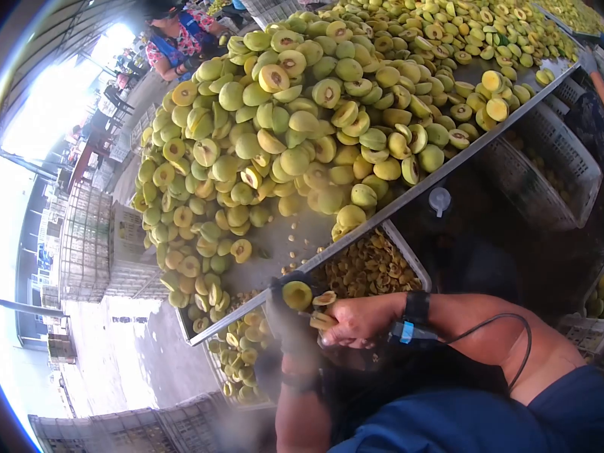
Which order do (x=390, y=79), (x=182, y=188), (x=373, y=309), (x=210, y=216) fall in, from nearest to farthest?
(x=373, y=309)
(x=390, y=79)
(x=182, y=188)
(x=210, y=216)

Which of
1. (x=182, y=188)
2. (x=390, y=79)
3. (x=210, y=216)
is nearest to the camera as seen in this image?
(x=390, y=79)

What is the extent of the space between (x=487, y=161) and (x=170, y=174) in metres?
0.973

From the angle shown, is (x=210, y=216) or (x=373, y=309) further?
(x=210, y=216)

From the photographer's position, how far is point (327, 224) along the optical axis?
520 mm

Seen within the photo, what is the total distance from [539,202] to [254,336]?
42.75 inches

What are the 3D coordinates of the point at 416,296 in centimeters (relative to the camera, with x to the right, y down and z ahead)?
(16.2, 10.0, 29.1)

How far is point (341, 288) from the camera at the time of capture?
0.703m

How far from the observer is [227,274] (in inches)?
24.58

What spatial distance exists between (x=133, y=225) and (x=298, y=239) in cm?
100.2

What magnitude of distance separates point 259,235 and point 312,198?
185 mm

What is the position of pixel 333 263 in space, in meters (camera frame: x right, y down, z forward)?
(0.102, 0.119, 0.750)

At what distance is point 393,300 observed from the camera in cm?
30.4

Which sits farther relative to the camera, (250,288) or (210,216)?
(210,216)

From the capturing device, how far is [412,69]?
0.406 metres

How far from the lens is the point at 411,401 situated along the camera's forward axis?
25.1 cm

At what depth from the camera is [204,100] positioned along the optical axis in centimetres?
42.4

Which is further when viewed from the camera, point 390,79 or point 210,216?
point 210,216

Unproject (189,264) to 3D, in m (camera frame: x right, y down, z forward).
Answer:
(-0.317, 0.104, 0.593)

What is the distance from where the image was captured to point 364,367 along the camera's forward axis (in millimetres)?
706

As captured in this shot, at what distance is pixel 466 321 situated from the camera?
0.243 m

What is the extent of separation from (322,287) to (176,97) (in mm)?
689

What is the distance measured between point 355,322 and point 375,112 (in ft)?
1.354
